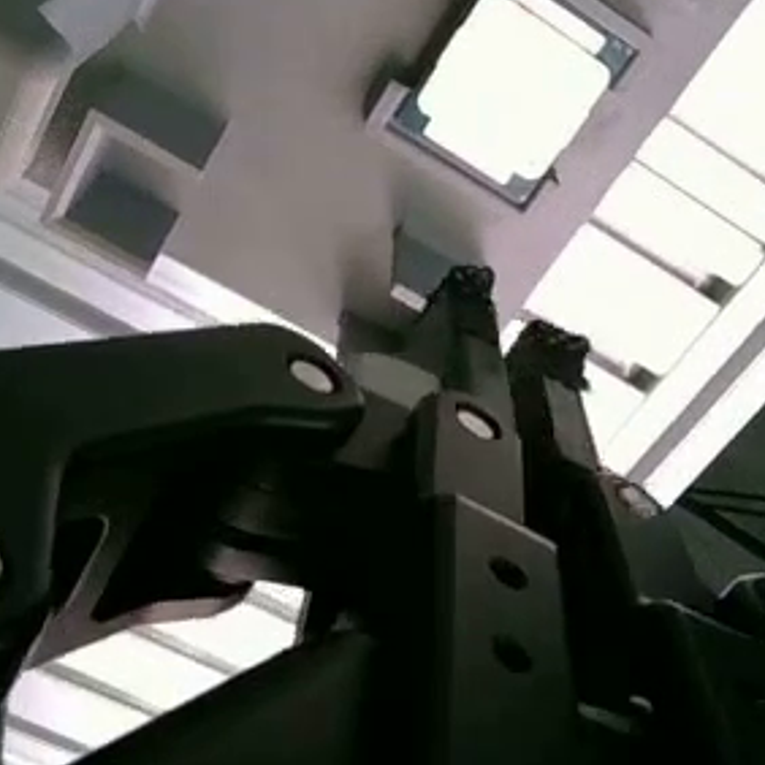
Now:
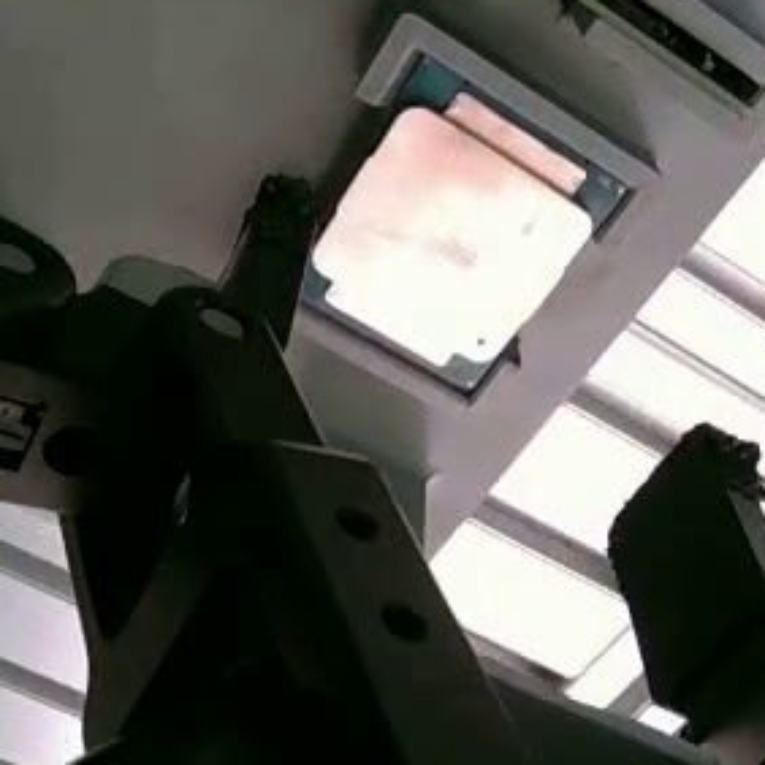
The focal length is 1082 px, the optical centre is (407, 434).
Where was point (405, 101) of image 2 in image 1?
out of view
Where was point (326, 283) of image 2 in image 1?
[426, 119]
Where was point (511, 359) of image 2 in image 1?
[552, 179]
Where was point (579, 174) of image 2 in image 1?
[600, 40]
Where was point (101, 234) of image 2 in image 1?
[264, 92]
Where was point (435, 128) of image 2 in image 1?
[504, 7]
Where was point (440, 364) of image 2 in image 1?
[502, 183]
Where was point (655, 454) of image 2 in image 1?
[653, 267]
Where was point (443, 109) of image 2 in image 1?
out of view
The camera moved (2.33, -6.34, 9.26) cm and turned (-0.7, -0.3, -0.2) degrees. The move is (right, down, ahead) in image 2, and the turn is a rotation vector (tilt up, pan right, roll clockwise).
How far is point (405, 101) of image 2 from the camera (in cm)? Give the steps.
In image 1: out of view, so can't triangulate
Depth ≈ 19.3 cm
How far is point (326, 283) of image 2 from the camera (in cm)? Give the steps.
In image 1: (426, 119)
Lens distortion: small
Corrected for the turn = (426, 119) rotated by (0.7, 0.3, 0.2) degrees = (433, 105)
Parallax in y = 105 - 283 = -178 px
Pixels from centre = 105 - 434 = -329 px
Depth = (focal length * move down - pixels from centre * move ahead) / parallax = (1082 * (-6.34) - (-329) * 9.26) / (-178) = (-6859.88 - (-3046.54)) / (-178) = -3813.34 / (-178) = 21.4 cm
